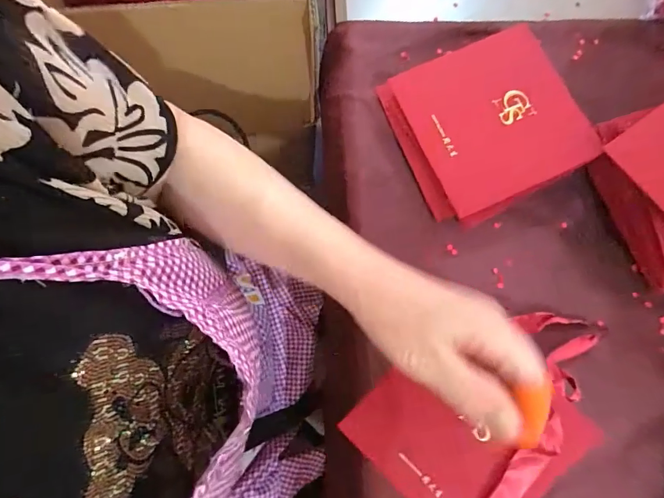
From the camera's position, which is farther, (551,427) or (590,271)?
(590,271)

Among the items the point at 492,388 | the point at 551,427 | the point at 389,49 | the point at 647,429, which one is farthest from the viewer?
the point at 389,49

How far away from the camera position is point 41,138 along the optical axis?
189 mm

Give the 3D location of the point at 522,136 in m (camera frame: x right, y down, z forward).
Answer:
(0.164, -0.097, 0.360)

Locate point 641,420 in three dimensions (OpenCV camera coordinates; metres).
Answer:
(0.256, 0.142, 0.347)

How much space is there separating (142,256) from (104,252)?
2.9 cm

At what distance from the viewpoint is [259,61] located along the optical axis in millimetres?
498

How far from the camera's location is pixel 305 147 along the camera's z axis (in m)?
0.556

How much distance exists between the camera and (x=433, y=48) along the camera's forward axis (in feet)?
1.348

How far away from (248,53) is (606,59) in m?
0.382

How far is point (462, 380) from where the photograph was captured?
217 millimetres

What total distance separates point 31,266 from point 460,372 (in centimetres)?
19.9

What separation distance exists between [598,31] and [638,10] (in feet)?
0.155

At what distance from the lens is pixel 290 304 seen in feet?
1.736

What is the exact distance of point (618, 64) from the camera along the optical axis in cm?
42.8

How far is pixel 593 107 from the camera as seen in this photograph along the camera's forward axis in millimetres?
430

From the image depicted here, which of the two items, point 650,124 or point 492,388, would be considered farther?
point 650,124

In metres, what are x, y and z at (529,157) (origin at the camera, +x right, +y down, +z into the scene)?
(0.167, -0.078, 0.356)

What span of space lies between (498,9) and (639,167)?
0.719 ft

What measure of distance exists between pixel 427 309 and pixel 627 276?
0.254 m

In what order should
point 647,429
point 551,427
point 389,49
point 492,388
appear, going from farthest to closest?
point 389,49, point 647,429, point 551,427, point 492,388

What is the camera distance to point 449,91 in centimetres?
36.9

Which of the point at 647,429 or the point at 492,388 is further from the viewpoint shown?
the point at 647,429
